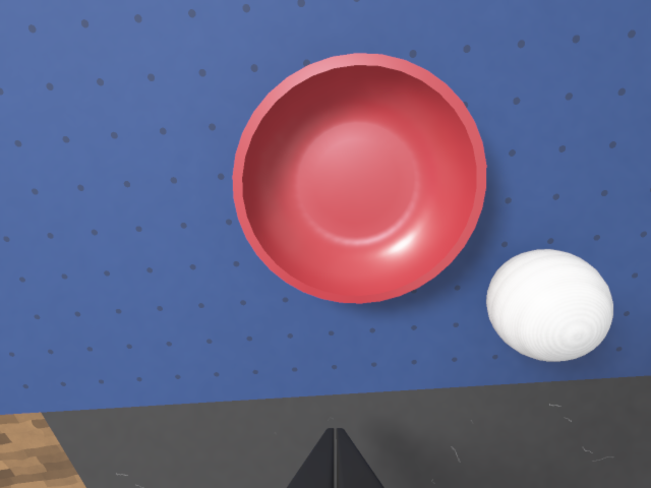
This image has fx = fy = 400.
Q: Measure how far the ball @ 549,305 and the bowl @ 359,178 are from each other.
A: 7cm
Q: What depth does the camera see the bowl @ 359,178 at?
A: 14cm
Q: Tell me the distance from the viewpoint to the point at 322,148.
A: 14cm
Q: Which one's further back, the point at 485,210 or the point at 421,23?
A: the point at 485,210
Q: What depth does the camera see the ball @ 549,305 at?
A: 12cm
